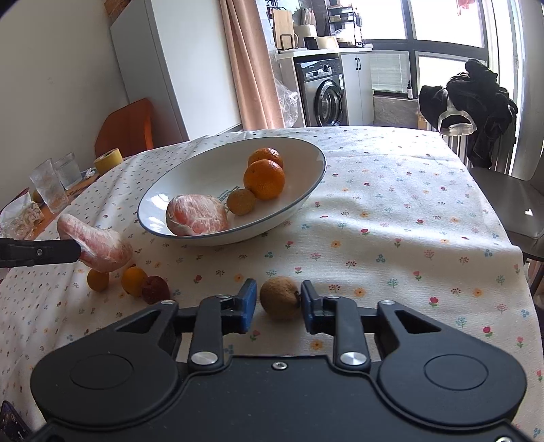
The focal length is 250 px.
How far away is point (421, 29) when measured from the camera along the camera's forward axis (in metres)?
1.611

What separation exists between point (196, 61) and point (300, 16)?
1813 mm

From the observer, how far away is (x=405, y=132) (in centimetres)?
38.8

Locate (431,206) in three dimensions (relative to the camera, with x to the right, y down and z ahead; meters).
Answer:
(0.148, -0.017, 0.214)

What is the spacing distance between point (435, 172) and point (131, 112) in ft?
4.416

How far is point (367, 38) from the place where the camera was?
6.751 ft

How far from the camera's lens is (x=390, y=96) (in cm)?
229.2

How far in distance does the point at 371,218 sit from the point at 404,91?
2.718 m

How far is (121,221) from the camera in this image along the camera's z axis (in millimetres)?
315

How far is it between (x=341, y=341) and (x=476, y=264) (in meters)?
0.152

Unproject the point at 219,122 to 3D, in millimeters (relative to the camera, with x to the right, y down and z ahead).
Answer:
(-293, -493, 1135)

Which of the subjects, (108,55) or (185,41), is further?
(108,55)

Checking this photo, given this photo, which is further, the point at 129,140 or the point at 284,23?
the point at 284,23

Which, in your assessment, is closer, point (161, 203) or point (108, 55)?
point (161, 203)

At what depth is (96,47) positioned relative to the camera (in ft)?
2.877

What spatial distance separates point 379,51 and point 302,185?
2.759 metres

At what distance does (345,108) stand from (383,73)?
0.899m

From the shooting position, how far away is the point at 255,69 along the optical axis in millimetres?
1124

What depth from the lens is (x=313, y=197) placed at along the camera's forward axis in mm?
264

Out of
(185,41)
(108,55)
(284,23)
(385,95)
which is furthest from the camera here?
(385,95)

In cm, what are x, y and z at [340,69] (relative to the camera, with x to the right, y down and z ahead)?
(50.6, -128.0, 177.2)

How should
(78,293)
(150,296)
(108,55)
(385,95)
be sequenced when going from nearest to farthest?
(150,296), (78,293), (108,55), (385,95)

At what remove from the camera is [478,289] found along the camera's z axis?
0.134 metres
